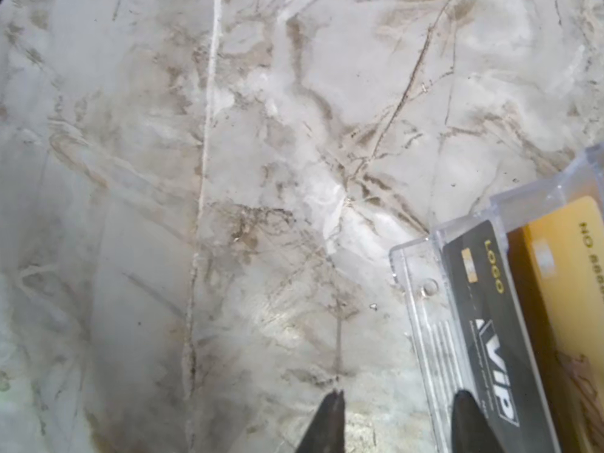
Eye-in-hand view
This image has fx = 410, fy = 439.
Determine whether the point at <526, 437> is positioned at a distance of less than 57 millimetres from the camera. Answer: no
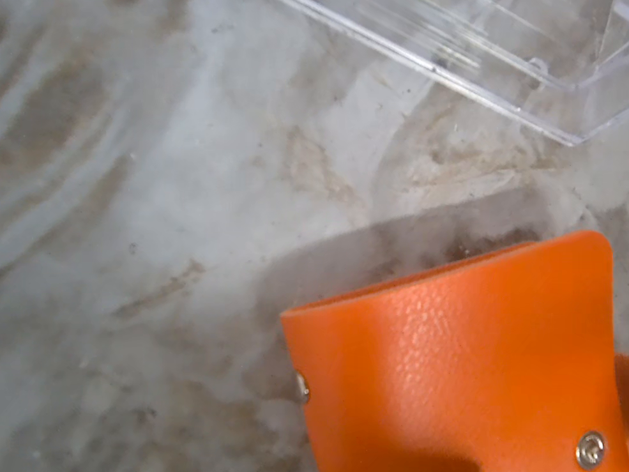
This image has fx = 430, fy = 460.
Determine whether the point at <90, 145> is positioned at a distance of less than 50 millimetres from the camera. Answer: no
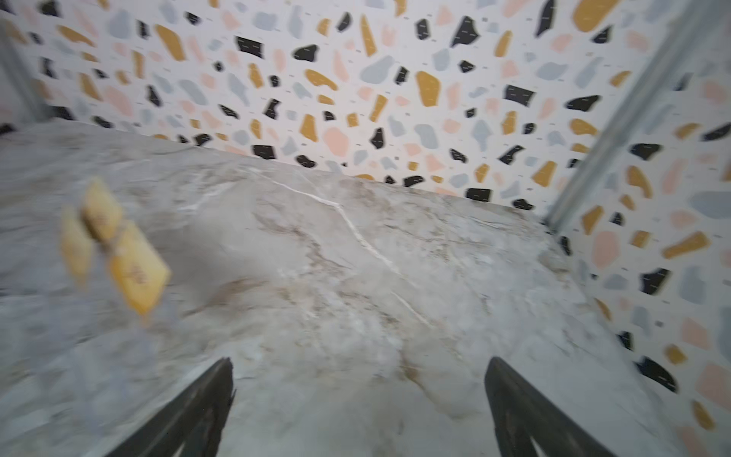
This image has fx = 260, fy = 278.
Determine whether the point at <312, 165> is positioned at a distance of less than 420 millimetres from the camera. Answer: no
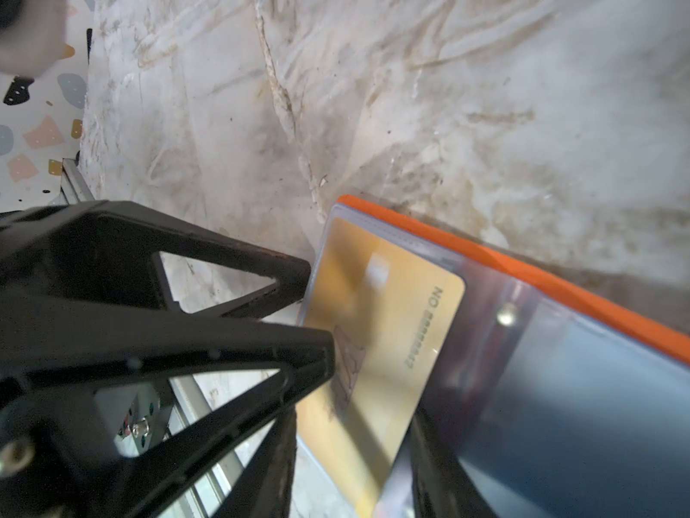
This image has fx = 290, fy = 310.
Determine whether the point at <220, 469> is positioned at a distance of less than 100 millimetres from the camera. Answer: no
